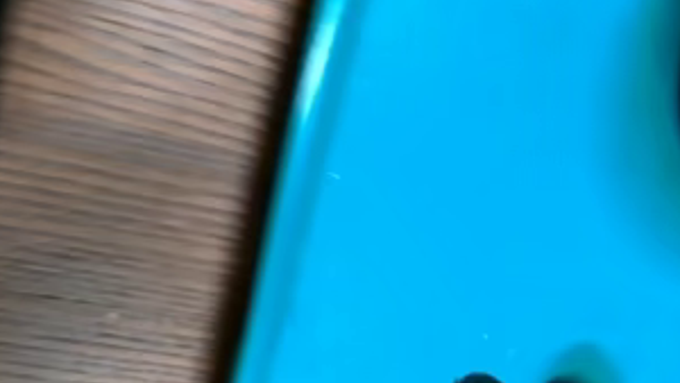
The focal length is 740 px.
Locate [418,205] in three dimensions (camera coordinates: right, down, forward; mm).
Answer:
(21, 3, 212)

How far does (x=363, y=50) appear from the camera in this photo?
0.193 meters

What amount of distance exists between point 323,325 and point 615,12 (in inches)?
4.74

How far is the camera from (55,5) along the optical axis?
163 mm

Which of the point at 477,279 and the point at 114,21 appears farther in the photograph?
the point at 477,279

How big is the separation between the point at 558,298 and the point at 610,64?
0.233ft

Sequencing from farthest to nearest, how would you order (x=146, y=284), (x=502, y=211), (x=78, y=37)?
1. (x=502, y=211)
2. (x=146, y=284)
3. (x=78, y=37)

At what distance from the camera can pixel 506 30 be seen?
0.680 ft

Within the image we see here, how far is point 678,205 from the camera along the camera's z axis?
246mm

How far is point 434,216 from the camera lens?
21.4cm

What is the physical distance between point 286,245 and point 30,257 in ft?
0.215

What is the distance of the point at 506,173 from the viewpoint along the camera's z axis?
0.220 m

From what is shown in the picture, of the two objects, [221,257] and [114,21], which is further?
[221,257]

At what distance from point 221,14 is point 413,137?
63mm

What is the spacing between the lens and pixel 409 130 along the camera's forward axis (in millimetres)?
204

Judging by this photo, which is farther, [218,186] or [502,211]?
[502,211]

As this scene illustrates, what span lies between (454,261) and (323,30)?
8.1cm

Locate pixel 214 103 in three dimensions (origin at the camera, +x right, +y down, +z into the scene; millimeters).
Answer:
(-32, -22, 184)

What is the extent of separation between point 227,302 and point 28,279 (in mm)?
53

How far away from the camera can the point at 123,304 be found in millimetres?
189

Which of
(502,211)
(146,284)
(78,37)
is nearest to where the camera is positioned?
(78,37)

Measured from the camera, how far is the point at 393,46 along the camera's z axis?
196mm

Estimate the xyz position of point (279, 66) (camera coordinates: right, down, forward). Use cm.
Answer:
(-1.6, -3.2, 18.8)
